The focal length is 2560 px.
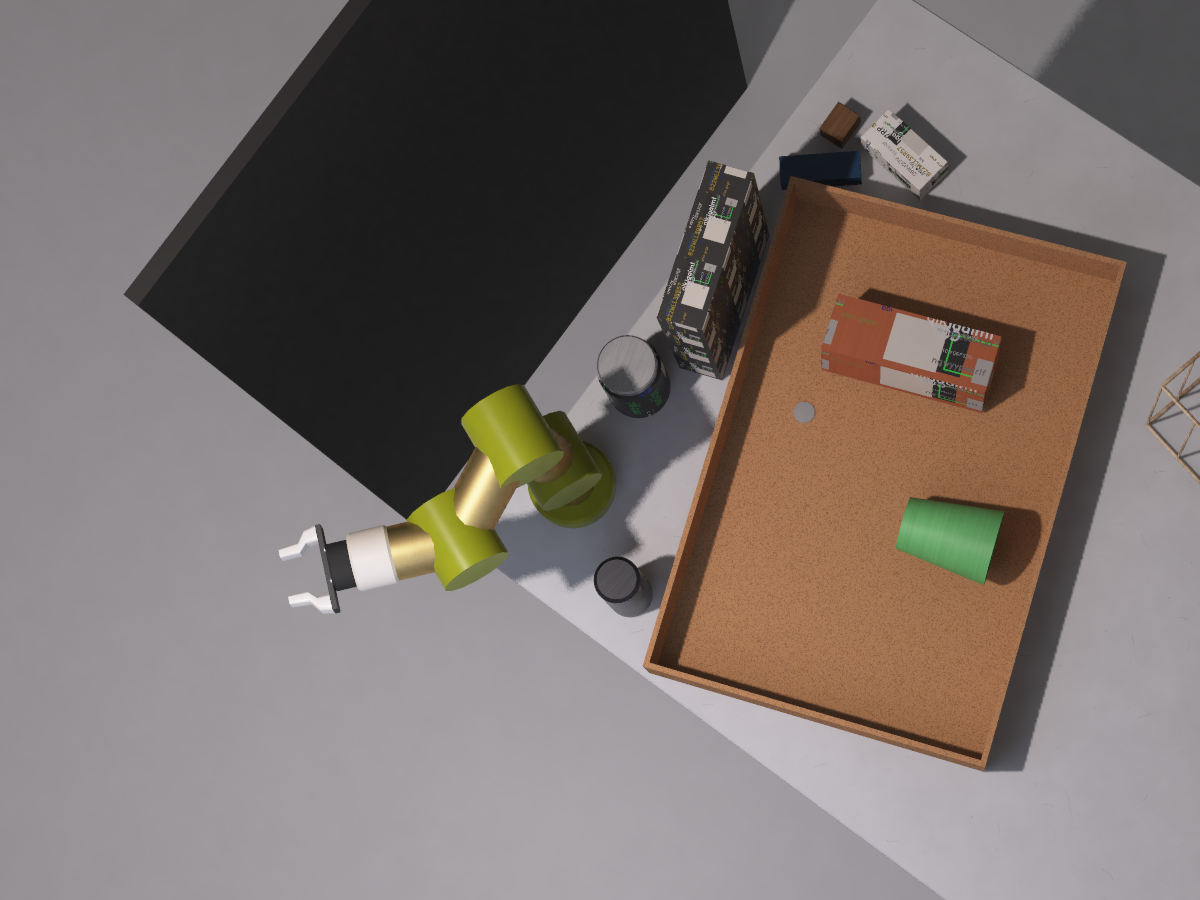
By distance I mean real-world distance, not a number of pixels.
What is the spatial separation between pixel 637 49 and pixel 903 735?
3.509 ft

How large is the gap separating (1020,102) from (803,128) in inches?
10.23

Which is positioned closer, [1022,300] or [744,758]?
[1022,300]

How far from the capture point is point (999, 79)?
120.50 inches

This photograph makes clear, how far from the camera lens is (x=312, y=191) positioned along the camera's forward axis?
281.2 centimetres

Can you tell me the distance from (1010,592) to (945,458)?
17.4 centimetres

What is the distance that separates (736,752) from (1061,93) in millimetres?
1144

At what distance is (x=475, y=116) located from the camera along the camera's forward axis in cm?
310.0

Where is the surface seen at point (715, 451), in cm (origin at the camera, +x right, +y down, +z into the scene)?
(13.4, 0.2, 296.4)

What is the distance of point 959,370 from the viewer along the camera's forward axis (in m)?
2.919

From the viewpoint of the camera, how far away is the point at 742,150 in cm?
403.9

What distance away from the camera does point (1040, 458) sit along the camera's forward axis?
296.5cm

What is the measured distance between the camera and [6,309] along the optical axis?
415.2 cm

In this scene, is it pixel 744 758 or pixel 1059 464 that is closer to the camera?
pixel 1059 464

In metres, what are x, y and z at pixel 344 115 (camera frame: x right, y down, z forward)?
(-0.276, -0.361, 2.759)

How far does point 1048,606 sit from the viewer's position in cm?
293.4
